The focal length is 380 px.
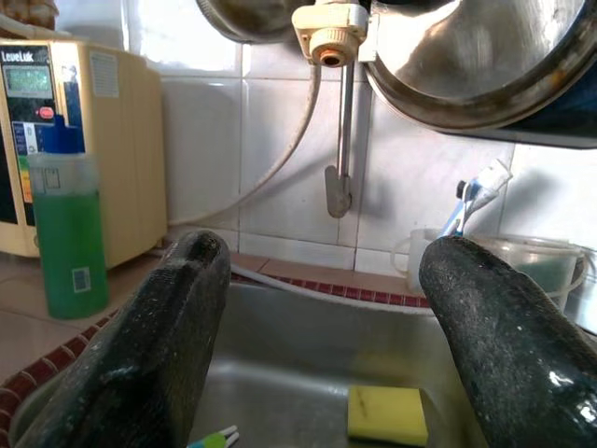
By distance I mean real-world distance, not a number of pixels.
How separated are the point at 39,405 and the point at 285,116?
43.9cm

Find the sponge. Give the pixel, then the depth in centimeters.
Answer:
(386, 416), 46.0 centimeters

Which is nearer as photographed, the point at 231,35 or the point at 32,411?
the point at 32,411

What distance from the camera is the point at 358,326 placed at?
0.499 meters

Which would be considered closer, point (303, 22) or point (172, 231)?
point (303, 22)

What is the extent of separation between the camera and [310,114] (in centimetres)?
45.5

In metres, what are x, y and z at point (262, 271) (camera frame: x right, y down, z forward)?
(-0.055, 0.071, 0.555)

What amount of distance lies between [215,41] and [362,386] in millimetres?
538

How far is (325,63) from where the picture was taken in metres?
0.336

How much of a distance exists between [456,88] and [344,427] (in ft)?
1.425

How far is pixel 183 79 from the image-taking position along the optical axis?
0.579m

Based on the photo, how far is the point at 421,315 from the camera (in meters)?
0.468

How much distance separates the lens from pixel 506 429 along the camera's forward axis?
66mm

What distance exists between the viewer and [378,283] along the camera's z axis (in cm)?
53.7

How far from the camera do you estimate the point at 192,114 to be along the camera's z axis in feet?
1.927

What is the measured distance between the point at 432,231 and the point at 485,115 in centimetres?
15.8

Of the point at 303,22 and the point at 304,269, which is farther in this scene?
the point at 304,269

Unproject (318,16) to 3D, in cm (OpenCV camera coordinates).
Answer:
(1.6, -17.5, 31.5)

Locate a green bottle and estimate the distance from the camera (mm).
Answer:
(65, 224), 374 mm
